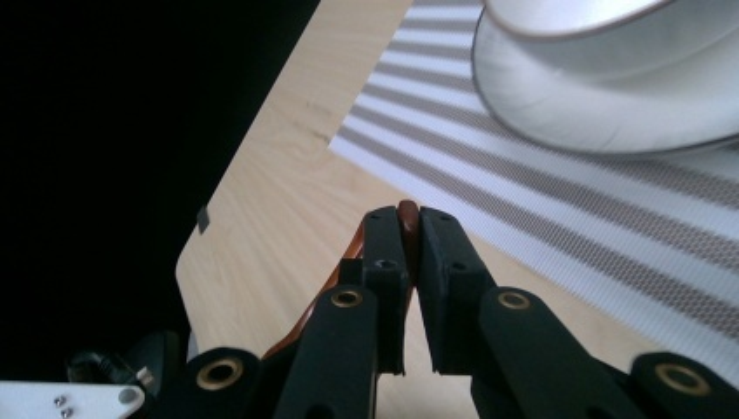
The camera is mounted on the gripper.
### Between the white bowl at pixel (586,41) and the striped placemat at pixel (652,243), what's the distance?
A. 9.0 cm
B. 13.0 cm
A

